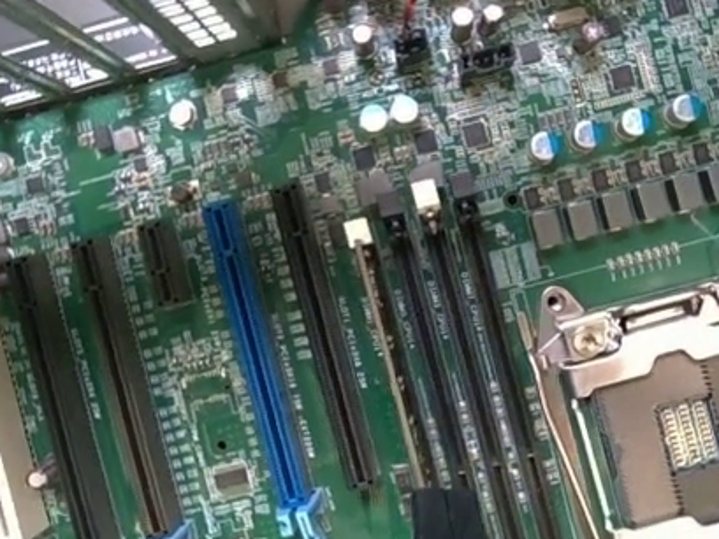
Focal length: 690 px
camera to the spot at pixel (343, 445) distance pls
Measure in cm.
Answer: 20.1
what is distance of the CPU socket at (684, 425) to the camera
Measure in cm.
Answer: 19.9
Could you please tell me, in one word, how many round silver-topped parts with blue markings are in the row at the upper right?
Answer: Four
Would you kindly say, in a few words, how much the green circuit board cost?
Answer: Can't tell from the photo
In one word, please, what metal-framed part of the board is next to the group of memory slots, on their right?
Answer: Socket
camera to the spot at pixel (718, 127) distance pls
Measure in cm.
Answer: 19.7
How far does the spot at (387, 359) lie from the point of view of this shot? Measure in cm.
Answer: 20.5
